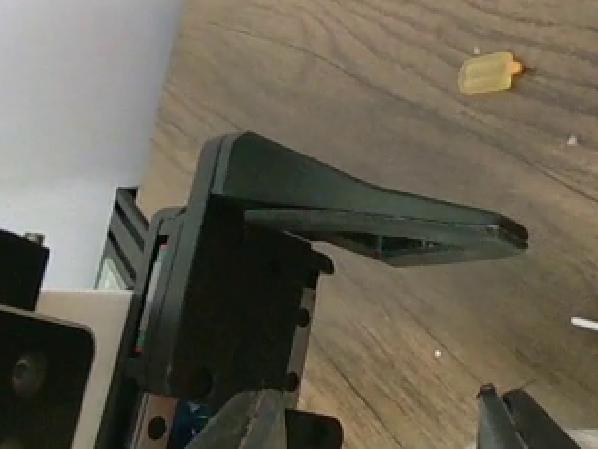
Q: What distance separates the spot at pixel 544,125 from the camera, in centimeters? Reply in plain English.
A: The distance between the lens and the spot at pixel 544,125 is 27.8 centimeters.
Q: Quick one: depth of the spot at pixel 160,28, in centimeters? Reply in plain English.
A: Along the camera's viewing axis, the spot at pixel 160,28 is 69.5 centimeters out.
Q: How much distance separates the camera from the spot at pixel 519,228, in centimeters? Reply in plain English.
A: The spot at pixel 519,228 is at a depth of 17.4 centimeters.
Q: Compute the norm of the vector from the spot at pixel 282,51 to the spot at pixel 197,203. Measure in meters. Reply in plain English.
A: A string stretched from the spot at pixel 282,51 to the spot at pixel 197,203 would measure 0.283 meters.
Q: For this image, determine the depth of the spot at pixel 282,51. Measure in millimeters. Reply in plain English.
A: The camera sees the spot at pixel 282,51 at a depth of 471 millimeters.
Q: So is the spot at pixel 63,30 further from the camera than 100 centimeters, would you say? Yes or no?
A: No.
